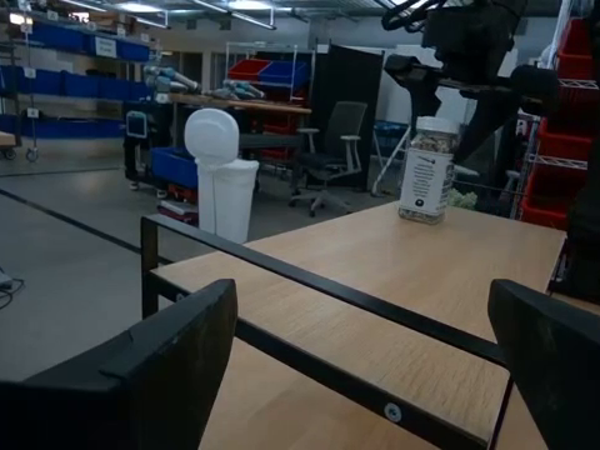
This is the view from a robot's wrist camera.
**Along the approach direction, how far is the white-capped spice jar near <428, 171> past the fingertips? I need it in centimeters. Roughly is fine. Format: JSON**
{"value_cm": 32}

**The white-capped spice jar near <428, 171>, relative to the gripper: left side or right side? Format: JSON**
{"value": "right"}

